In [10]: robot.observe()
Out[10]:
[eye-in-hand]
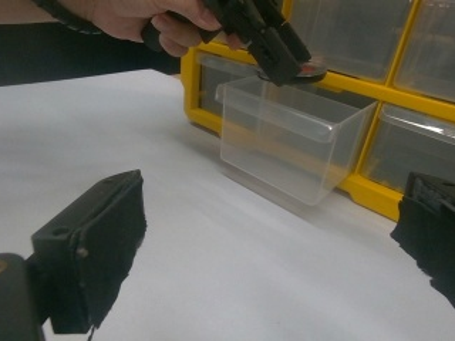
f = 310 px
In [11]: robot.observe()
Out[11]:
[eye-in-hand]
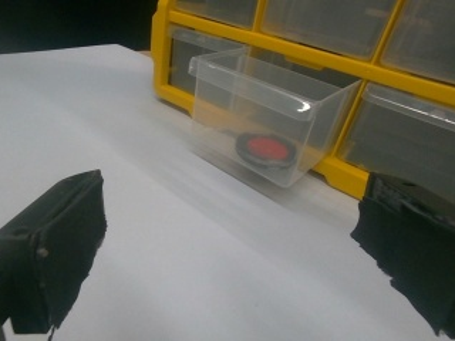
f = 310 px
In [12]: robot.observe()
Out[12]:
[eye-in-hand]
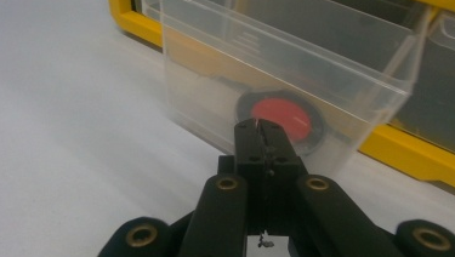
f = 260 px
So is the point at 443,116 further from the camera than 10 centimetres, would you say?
Yes
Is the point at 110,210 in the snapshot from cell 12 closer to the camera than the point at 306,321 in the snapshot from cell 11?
Yes
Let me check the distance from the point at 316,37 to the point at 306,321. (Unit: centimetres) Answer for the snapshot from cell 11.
About 24.5 centimetres
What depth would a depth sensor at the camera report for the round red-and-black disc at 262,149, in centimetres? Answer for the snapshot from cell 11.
About 26.8 centimetres
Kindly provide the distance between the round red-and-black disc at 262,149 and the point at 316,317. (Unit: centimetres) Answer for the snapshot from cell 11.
About 13.3 centimetres
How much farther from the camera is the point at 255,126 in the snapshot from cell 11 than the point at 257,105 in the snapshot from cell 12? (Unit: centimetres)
13.5 centimetres
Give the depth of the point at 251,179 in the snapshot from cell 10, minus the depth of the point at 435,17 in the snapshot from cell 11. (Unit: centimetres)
10.1 centimetres
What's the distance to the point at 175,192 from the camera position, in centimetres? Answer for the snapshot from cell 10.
About 31.2 centimetres
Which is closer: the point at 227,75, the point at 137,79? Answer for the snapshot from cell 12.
The point at 227,75
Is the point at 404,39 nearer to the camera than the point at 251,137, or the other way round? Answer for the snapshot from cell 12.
The point at 251,137
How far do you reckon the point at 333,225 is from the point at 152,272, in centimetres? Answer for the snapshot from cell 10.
About 16.8 centimetres
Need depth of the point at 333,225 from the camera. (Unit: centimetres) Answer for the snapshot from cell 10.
About 28.9 centimetres
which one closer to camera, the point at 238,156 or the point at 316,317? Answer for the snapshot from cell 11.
The point at 316,317
